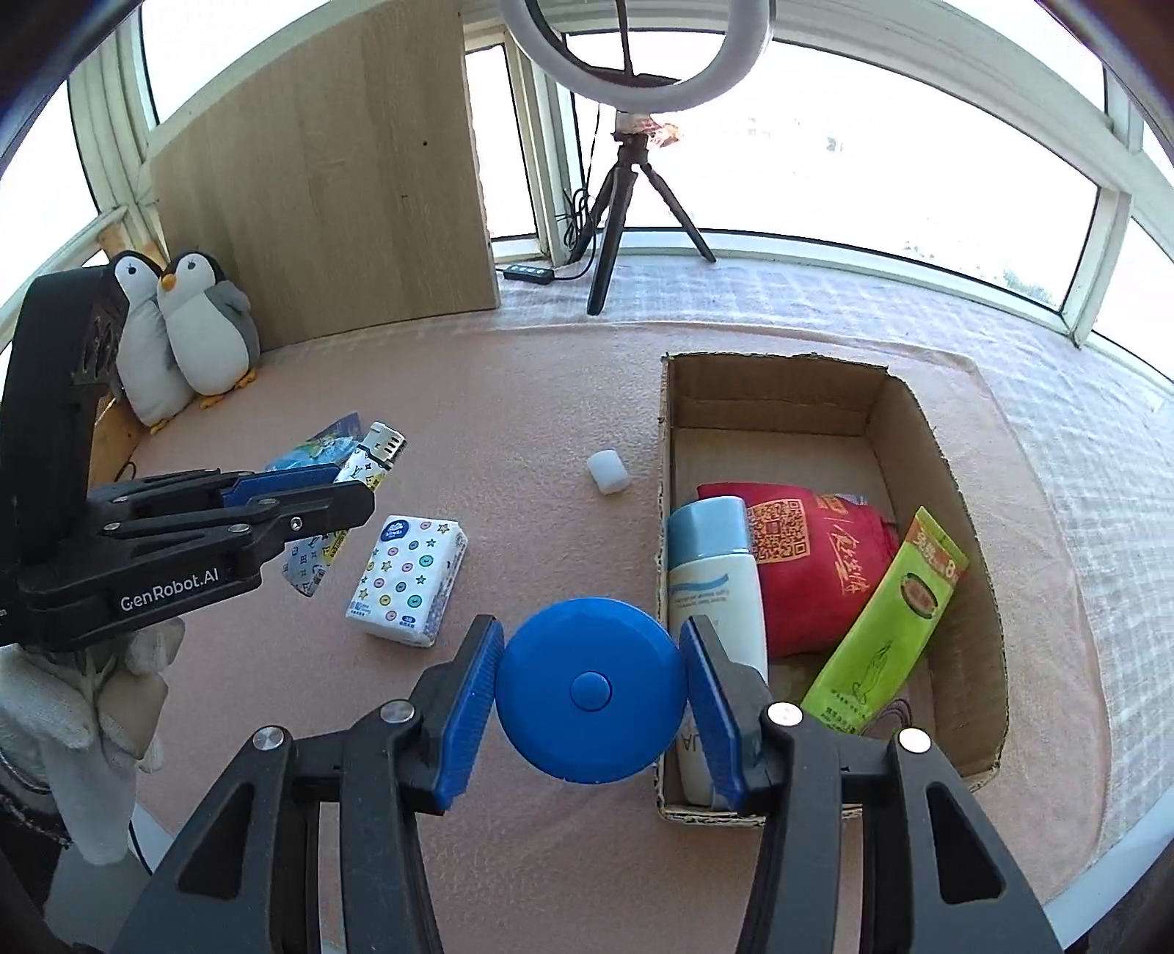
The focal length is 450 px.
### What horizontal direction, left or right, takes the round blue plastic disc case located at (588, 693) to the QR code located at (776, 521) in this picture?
right

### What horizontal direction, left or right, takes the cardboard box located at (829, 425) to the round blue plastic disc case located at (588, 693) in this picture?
left

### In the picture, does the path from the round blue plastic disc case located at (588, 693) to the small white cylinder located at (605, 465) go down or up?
up

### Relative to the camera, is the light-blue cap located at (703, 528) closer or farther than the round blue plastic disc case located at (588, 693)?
farther

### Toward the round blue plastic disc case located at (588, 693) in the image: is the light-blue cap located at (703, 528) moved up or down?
down

